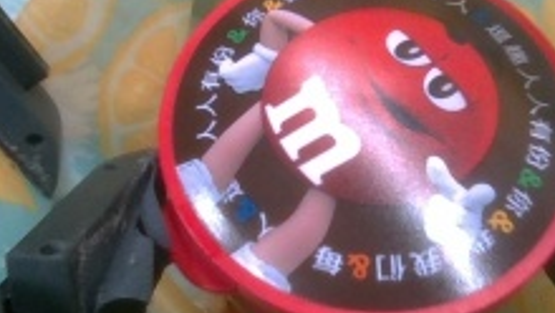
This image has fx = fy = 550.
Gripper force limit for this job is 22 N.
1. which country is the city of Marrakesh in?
Morocco
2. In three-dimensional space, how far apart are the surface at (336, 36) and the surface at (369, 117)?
roughly 0.6 inches
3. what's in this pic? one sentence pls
A round red-rimmed container top with a red M&M's character and Chinese text sits on a fruit-patterned surface, with dark gripper fingers at the left.
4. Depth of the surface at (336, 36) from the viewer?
3.3 inches.
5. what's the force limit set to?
22 N
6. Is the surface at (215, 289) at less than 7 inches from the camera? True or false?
True
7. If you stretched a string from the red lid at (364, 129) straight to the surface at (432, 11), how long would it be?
About 1.0 inches.
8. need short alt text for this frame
Red candy character on a round lid
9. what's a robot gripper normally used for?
Grasping and holding objects
